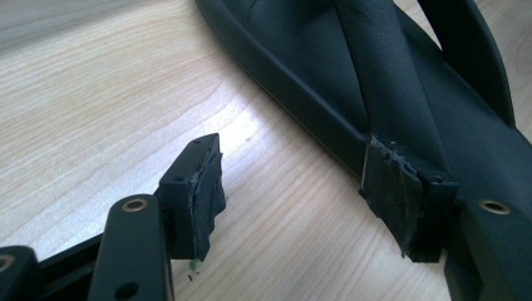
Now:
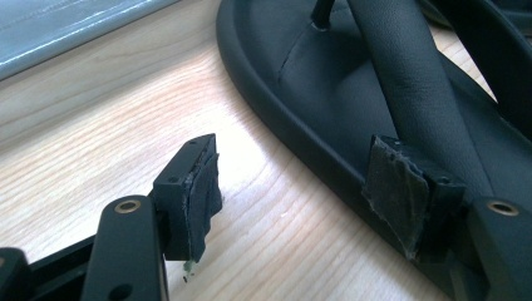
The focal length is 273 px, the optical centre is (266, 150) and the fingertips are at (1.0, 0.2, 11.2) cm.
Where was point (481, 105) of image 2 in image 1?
[427, 51]
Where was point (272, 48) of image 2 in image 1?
out of view
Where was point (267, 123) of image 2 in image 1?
[239, 58]
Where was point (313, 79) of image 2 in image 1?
[280, 19]
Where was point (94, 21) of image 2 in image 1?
out of view
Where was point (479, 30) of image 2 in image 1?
out of view
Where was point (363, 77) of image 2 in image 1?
[325, 22]
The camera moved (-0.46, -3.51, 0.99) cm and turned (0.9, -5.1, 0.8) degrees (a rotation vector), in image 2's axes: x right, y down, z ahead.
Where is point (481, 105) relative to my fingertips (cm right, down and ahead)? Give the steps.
Same point in image 1: (427, 51)
Lens distortion: small
With the camera's turn undone = (427, 51) rotated by (-0.9, 5.1, -0.8) degrees = (459, 48)
Shift in y = 48 - 105 = -57 px
Pixels from centre = 48 - 150 = -102 px
Depth = (focal length · move down - pixels from centre · move ahead) / shift = (273 · (-3.51) - (-102) · 0.99) / (-57) = (-958.23 - (-100.98)) / (-57) = -857.25 / (-57) = 15.0 cm
Right of the camera = (x - centre x) · depth / focal length = (481 - 266) · 15.0 / 273 = 11.8 cm
Down from the camera = (y - centre y) · depth / focal length = (105 - 150) · 15.0 / 273 = -2.5 cm
From the fingertips = (right, down, depth) - fingertips = (11.8, -2.5, 15.0) - (1.0, 0.2, 11.2) = (10.8, -2.7, 3.8) cm
Is that point where the fingertips would close? no
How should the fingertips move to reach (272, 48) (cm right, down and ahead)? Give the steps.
Same point in image 1: out of view, so can't triangulate
Depth ≈ 15.6 cm
Right of the camera = (x - centre x) · depth / focal length = (272 - 266) · 15.6 / 273 = 0.3 cm
Down from the camera = (y - centre y) · depth / focal length = (48 - 150) · 15.6 / 273 = -5.8 cm
From the fingertips = (right, down, depth) - fingertips = (0.3, -5.8, 15.6) - (1.0, 0.2, 11.2) = (-0.7, -6.0, 4.4) cm
Is that point where the fingertips would close? no
